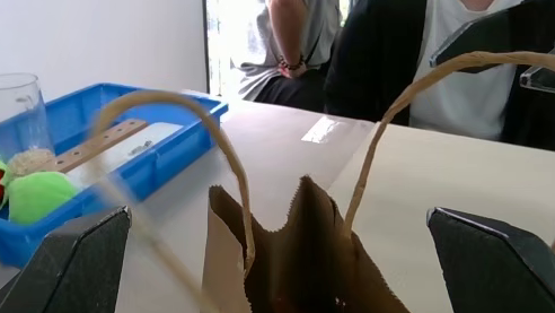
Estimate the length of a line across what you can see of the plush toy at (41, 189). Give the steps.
Real span ≈ 6.2 cm
Edge pixels: (9, 211), (63, 175)
Span in pixels = √((63 − 9)² + (211 − 175)²) = 65 px
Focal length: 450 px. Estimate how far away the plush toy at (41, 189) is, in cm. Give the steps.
Depth = focal length × real span / span in pixels = 450 × 6.2 / 65 = 42.9 cm
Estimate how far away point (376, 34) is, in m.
0.907
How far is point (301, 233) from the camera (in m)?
0.267
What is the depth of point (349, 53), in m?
0.945
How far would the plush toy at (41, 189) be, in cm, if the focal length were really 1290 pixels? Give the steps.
Depth = focal length × real span / span in pixels = 1290 × 6.2 / 65 = 123.0 cm
